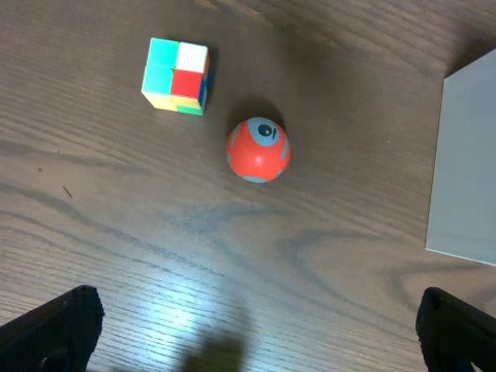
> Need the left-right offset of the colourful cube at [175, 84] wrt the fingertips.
Left 6.8 cm.
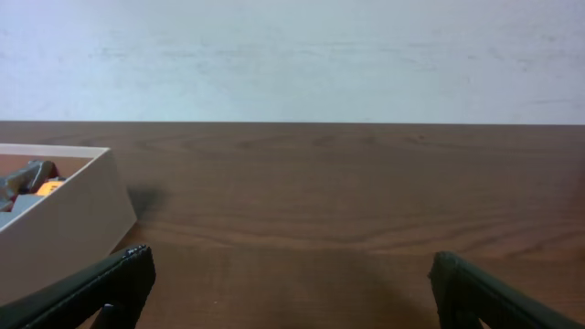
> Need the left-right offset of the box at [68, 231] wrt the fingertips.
Left 19.7 cm.
